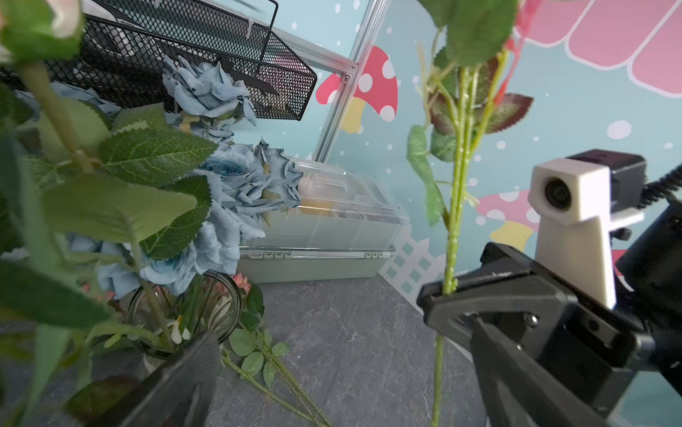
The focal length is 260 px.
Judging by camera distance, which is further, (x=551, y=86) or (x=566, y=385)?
(x=551, y=86)

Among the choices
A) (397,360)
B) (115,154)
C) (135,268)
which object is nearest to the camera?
(115,154)

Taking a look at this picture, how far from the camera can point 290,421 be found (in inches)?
16.22

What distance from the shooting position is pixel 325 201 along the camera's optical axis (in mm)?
519

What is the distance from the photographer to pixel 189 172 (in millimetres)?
136

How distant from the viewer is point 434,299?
160mm

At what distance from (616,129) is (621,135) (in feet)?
0.044

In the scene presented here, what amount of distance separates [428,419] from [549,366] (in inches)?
17.04

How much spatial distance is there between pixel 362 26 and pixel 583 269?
0.724 meters

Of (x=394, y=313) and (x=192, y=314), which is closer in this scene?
(x=192, y=314)

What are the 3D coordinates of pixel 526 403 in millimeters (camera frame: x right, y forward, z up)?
(50, 70, -48)

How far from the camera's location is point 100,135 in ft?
0.448

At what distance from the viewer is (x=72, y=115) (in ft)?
0.408

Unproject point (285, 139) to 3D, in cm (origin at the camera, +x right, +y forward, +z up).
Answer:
(-15.6, 71.1, 19.7)

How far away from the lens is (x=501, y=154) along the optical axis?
0.568 m

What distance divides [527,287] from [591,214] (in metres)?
0.053

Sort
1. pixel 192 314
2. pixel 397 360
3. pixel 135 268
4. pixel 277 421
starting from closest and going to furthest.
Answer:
pixel 135 268, pixel 192 314, pixel 277 421, pixel 397 360

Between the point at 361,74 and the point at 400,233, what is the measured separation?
1.475ft

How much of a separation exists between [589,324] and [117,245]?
10.54 inches

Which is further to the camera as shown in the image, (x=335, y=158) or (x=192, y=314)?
(x=335, y=158)

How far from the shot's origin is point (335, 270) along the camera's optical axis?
61.3 centimetres

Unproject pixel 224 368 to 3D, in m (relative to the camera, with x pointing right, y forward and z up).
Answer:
(-0.189, 0.429, -0.235)

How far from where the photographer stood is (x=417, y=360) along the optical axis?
1.950 feet
